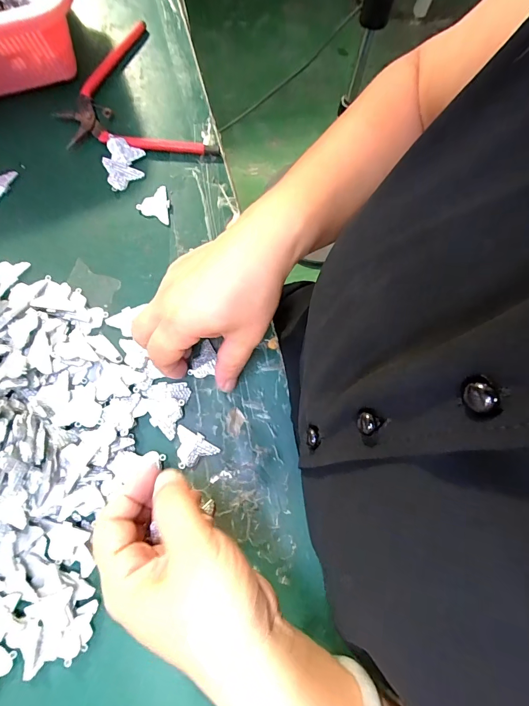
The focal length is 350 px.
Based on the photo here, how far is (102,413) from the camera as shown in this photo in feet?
0.858

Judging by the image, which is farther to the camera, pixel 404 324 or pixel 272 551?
pixel 272 551

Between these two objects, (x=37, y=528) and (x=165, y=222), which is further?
(x=165, y=222)

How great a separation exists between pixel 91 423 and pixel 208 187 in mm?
222

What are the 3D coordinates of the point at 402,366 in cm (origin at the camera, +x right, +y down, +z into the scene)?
(5.7, 0.6, 14.4)

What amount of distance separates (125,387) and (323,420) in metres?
0.160

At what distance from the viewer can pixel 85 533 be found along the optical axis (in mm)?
243

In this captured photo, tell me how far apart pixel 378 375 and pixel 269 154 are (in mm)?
1164

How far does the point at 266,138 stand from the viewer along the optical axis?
1149mm

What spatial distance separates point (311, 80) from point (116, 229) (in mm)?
1128

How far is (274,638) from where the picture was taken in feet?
0.545

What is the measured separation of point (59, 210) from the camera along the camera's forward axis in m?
0.301

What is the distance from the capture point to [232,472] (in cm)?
26.2

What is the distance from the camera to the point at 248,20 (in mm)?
1139

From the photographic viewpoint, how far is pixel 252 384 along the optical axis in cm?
27.8

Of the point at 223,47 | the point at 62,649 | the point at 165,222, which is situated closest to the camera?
the point at 62,649

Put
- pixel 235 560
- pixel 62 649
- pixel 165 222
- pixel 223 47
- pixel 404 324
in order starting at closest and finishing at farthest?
pixel 404 324 → pixel 235 560 → pixel 62 649 → pixel 165 222 → pixel 223 47

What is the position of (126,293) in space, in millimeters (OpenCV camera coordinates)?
(-114, -49, 292)

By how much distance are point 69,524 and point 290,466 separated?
0.161 m

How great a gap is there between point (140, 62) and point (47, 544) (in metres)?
0.424

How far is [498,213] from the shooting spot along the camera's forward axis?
0.426 ft

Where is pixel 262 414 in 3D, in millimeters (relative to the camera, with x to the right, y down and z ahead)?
(-2, 48, 272)
